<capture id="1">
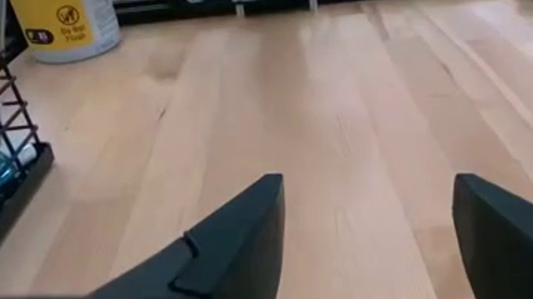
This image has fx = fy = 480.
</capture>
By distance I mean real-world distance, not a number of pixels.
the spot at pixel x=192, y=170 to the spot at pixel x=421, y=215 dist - 17.5 centimeters.
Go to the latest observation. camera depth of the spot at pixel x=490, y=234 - 8.4 centimeters.
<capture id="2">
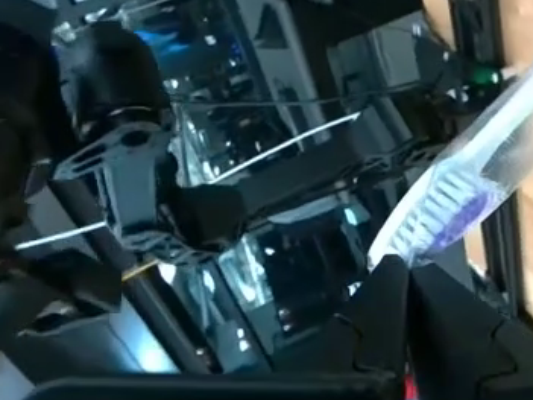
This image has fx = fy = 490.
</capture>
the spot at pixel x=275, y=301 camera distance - 418.7 centimeters.
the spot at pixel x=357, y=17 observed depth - 92.1 centimeters.
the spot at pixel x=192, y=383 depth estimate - 3.7 centimeters.
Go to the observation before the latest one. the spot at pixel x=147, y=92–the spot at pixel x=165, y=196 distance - 18.4 centimeters.
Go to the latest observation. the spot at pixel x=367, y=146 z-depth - 54.4 centimeters.
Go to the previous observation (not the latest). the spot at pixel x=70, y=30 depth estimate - 59.5 centimeters.
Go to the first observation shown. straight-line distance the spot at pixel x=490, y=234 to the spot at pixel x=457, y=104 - 35.1 centimeters.
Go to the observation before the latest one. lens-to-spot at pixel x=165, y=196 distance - 35.9 centimeters.
